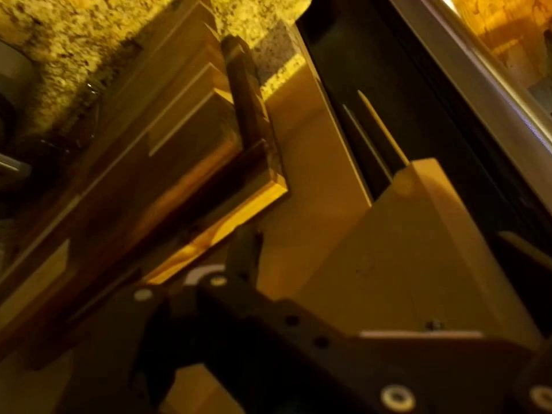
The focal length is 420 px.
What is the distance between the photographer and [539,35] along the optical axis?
2.00 metres

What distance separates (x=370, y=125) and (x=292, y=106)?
5.17 inches

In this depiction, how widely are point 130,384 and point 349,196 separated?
1.282 ft

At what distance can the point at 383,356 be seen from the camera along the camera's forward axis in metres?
0.09

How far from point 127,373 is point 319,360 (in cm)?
3.8

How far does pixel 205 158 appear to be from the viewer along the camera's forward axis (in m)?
0.38

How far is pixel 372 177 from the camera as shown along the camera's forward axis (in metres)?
0.46

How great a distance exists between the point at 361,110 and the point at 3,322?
1.682ft

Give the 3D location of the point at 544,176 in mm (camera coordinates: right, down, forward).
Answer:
(223, -25, 341)

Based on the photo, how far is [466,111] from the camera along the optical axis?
16.25 inches

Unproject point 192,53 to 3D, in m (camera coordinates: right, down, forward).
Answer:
(-0.095, -0.174, 0.484)

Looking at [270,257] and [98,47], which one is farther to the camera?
[98,47]

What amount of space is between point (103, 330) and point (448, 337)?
0.08 m

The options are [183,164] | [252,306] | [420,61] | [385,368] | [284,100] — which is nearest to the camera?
[385,368]

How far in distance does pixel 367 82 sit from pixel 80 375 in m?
0.51

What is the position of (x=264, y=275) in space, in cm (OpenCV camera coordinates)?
(-1.3, 8.1, 50.4)

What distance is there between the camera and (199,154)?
38.9 cm

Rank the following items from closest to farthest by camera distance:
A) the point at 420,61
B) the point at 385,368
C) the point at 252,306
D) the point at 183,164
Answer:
the point at 385,368 < the point at 252,306 < the point at 183,164 < the point at 420,61

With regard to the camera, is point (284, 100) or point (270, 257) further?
point (284, 100)

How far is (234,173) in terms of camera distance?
0.47 metres

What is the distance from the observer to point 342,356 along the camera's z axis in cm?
7.9

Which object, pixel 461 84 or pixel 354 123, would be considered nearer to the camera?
pixel 461 84

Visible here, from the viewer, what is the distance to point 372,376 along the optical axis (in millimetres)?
73
